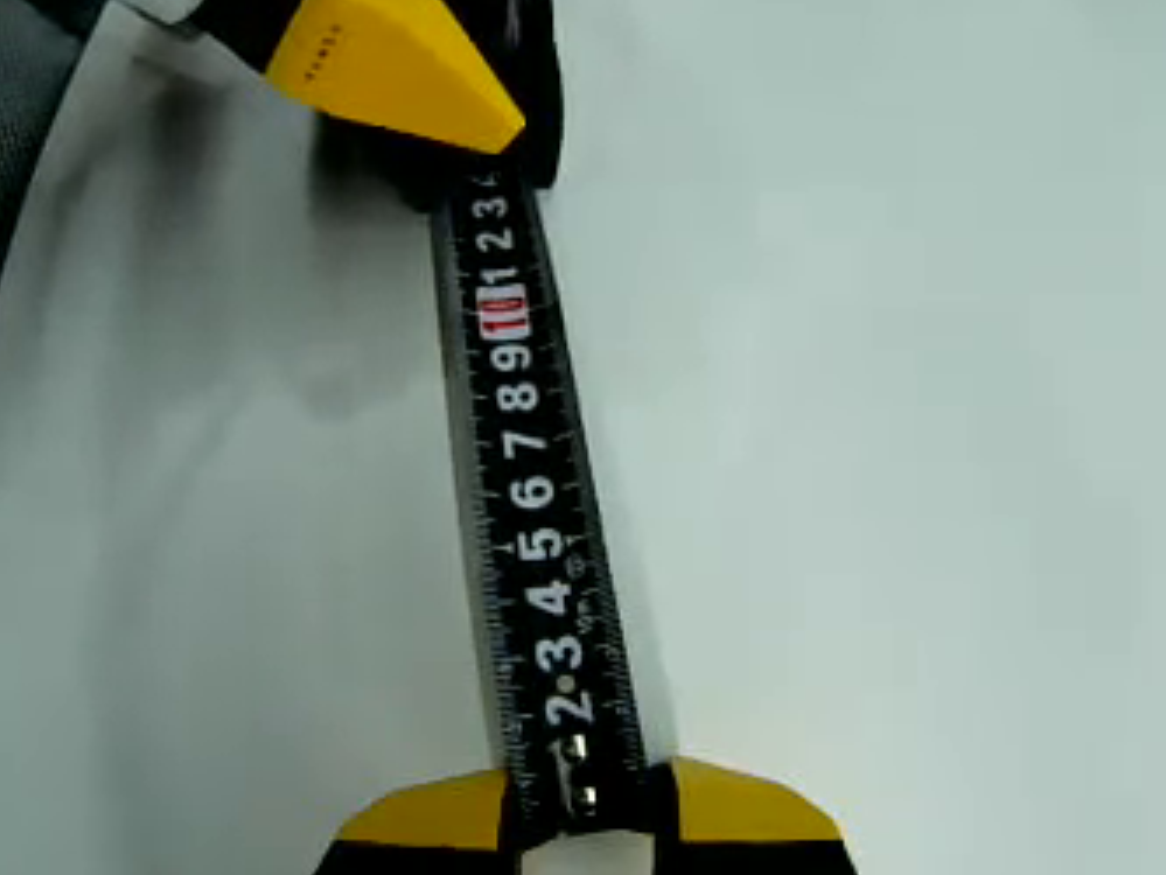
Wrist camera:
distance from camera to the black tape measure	5 inches
